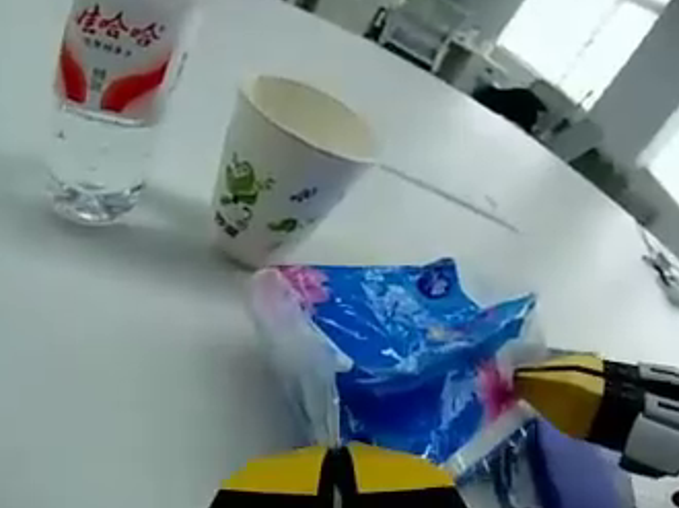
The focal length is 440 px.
**Question:** gripper aperture needed for the paper cup at 295,151?
**Answer:** Somewhere near 59 mm.

**Question:** I want to know how far the paper cup at 295,151 is from the camera.
**Answer:** About 171 mm.

**Question:** What is the real-world size of the paper cup at 295,151 at its longest?
**Answer:** around 91 mm

